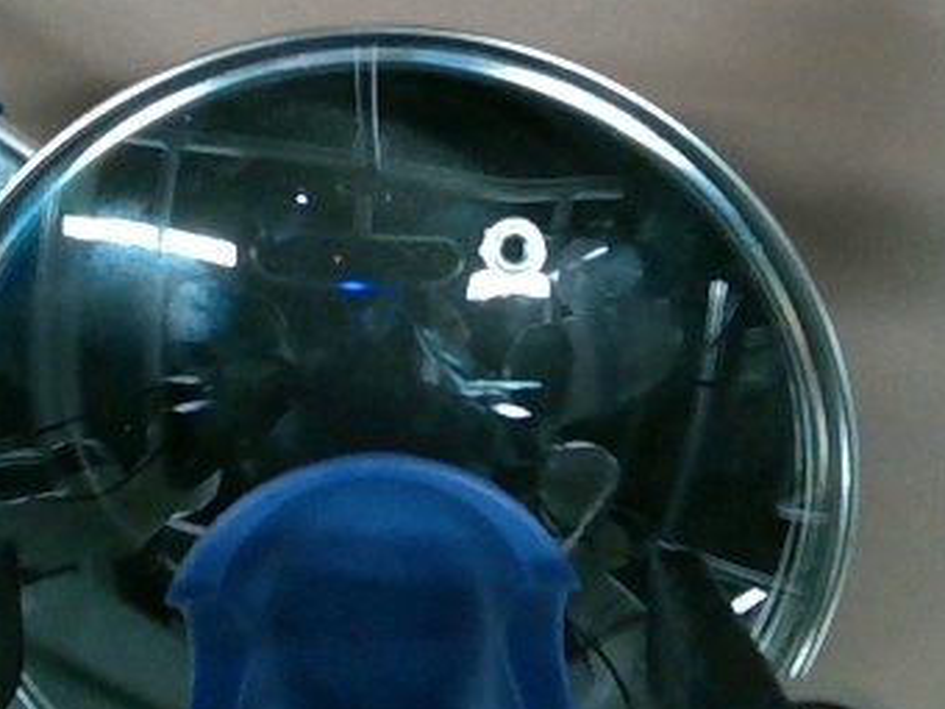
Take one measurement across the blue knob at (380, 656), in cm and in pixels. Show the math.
Physical size ≈ 5.2 cm
Endpoints: (190, 656), (562, 656)
Size in pixels = 562 - 190 = 372 px
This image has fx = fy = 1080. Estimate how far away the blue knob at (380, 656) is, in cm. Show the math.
Distance = focal length * physical size / size in pixels = 1080 * 5.2 / 372 = 15.1 cm
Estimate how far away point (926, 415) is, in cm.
28.9
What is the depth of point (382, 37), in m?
0.178
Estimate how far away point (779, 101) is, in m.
0.274
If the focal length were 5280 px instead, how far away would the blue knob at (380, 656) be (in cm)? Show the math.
Distance = focal length * physical size / size in pixels = 5280 * 5.2 / 372 = 73.8 cm
